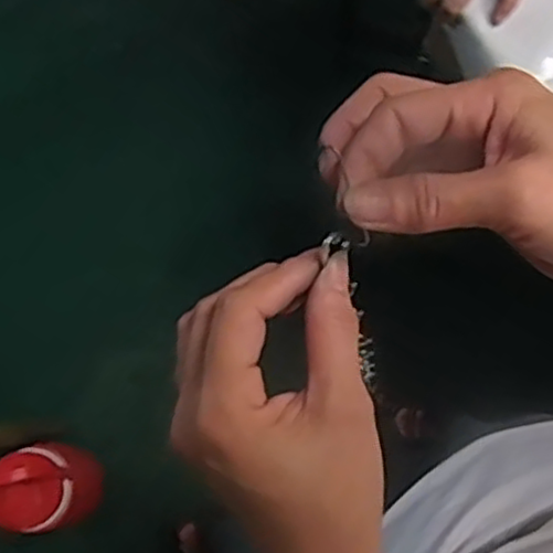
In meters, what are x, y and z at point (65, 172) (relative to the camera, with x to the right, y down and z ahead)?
(-0.351, -0.173, 1.281)

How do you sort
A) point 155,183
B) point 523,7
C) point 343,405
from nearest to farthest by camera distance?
point 343,405
point 523,7
point 155,183

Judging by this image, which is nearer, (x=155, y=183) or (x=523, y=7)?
(x=523, y=7)

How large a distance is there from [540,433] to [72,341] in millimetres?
979

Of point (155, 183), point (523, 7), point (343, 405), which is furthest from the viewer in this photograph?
point (155, 183)

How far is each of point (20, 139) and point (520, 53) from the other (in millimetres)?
931

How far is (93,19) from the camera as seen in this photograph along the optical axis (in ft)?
4.457

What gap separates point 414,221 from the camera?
252mm

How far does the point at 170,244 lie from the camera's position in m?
1.344

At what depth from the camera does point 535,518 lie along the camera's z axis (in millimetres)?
369

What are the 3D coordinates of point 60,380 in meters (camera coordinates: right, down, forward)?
(-0.357, 0.172, 1.270)

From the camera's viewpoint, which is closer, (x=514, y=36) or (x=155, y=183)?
(x=514, y=36)

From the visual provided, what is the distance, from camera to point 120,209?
1.316 meters

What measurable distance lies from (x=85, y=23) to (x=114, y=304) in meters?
0.497

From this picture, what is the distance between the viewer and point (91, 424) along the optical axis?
4.214ft

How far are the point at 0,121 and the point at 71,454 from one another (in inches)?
21.42

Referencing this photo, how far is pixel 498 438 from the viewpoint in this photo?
0.454 m

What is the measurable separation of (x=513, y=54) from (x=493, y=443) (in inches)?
11.09

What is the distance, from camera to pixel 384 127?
0.262m

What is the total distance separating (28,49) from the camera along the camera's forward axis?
1.271m

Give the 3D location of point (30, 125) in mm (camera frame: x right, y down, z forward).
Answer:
(-403, -248, 1262)

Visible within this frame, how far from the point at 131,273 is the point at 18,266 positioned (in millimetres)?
184
